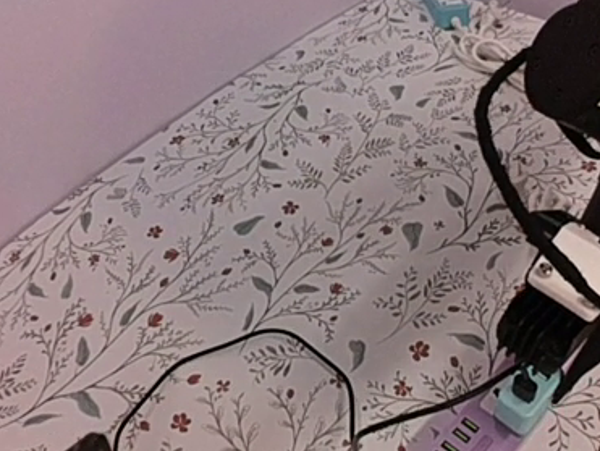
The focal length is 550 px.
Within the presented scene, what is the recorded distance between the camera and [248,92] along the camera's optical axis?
27.38 inches

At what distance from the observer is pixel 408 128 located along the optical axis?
23.65 inches

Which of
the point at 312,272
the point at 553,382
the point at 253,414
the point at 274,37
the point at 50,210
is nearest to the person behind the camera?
the point at 553,382

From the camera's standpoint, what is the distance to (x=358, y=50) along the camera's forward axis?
0.723 metres

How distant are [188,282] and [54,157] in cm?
22.9

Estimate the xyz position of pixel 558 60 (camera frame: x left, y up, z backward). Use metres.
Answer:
(-0.119, 0.076, -0.228)

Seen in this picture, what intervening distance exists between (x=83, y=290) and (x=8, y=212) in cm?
14.7

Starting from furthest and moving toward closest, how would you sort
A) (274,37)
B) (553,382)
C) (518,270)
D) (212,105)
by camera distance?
(274,37)
(212,105)
(518,270)
(553,382)

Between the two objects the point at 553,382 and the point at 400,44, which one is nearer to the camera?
the point at 553,382

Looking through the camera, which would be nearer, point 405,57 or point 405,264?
point 405,264

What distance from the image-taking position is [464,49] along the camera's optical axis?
2.229 ft

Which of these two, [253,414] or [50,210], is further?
[50,210]

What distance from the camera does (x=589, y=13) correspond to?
21.2 cm

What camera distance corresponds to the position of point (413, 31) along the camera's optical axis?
29.24 inches

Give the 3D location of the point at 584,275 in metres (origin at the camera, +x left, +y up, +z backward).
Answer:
(-0.127, -0.024, -0.225)

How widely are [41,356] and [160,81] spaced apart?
0.347 metres

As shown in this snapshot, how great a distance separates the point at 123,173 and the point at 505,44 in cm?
52.6

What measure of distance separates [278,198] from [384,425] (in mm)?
262

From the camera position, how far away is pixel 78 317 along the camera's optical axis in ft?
1.639

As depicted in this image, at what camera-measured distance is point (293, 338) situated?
451 millimetres

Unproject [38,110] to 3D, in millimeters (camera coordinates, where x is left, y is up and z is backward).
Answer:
(284, 119, -542)

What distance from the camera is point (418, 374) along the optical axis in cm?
41.0

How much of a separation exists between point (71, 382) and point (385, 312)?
28.3 centimetres
